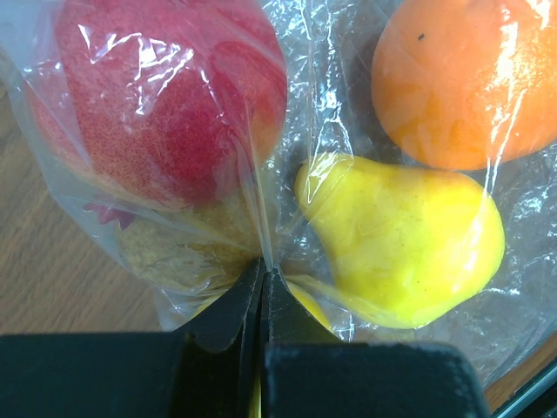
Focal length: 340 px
open gripper how much for the yellow pear seen at (412, 237), in millimeters? Just the number.
Answer: 81
What depth does the camera see the orange ball seen at (465, 69) at, in millimeters? Just the number.
Answer: 117
Measure the straight-line distance from the orange ball seen at (465, 69) to the yellow pear seen at (412, 237). Measure in millimeters. Just the number.
Answer: 64
